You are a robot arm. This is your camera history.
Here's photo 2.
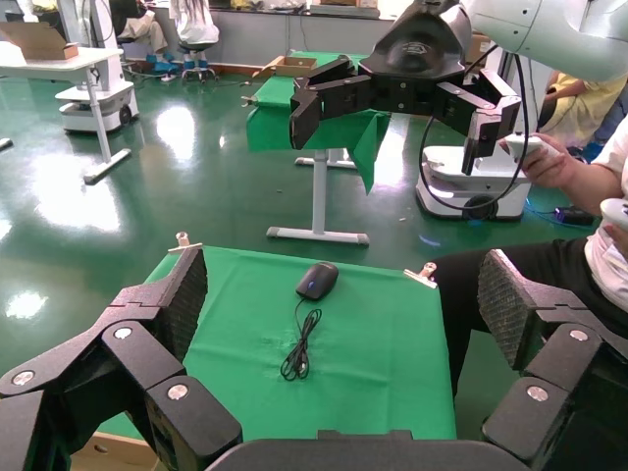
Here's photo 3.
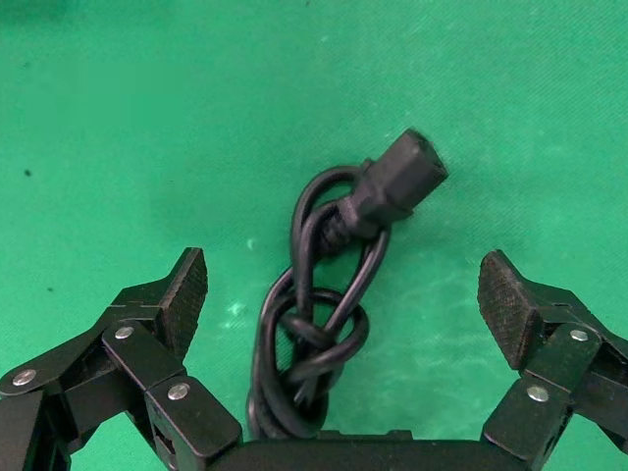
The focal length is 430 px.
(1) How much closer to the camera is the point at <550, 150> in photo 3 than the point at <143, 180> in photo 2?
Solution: 2.70 m
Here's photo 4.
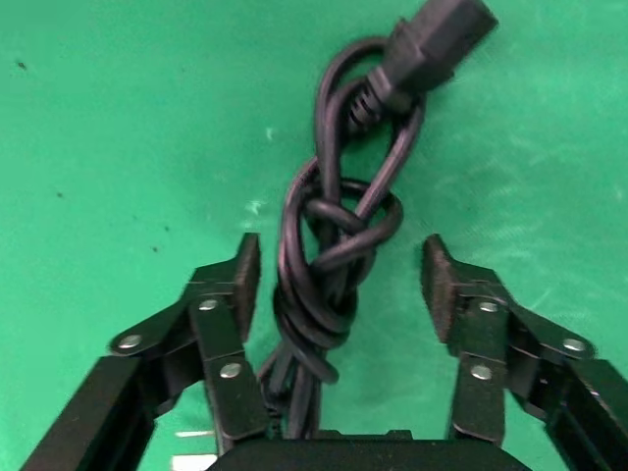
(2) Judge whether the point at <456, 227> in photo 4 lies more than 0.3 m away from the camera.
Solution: no
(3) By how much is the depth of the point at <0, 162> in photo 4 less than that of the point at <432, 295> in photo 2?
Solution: 0.65 m
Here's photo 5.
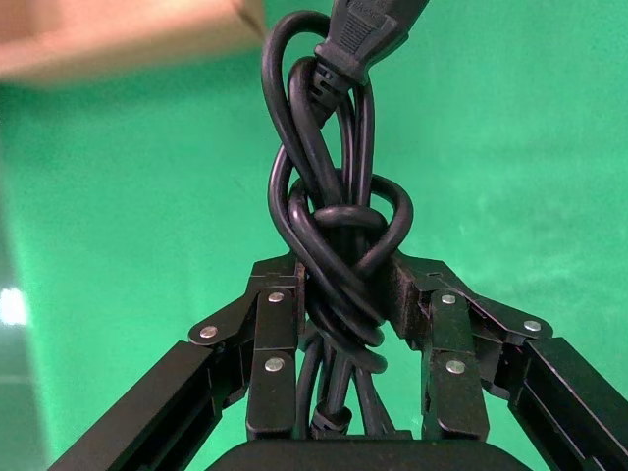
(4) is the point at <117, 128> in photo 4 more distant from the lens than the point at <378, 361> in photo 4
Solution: no
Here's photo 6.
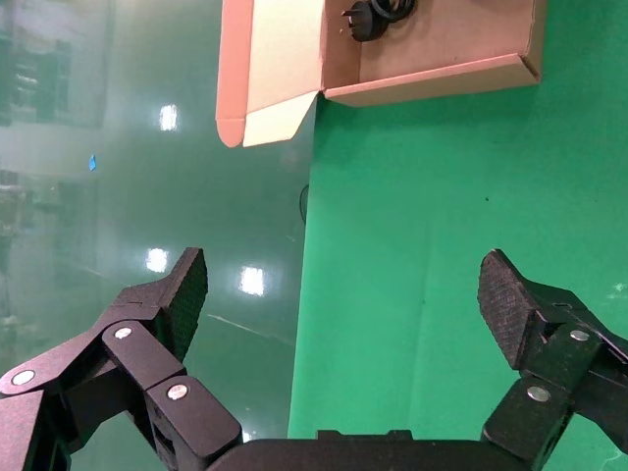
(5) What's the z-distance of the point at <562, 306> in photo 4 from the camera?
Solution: 0.19 m
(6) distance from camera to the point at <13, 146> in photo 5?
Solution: 0.31 m
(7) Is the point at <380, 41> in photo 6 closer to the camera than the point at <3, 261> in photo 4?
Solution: no
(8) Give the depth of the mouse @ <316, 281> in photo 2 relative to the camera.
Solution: 0.82 m
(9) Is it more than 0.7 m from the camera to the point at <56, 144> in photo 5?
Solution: no
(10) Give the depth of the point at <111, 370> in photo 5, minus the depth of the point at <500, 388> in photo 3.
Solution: 0.14 m
